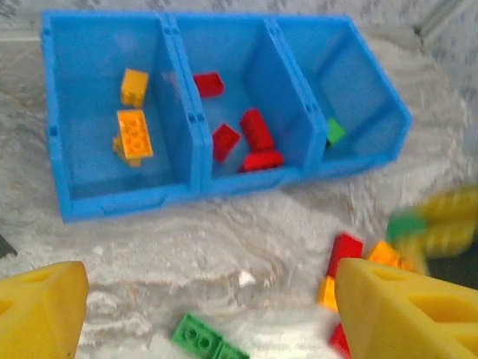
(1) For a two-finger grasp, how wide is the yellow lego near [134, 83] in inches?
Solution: 1.3
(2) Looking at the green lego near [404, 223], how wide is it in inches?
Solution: 1.2
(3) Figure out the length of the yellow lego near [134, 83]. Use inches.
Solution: 2.0
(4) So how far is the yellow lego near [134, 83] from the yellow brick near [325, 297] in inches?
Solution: 14.7
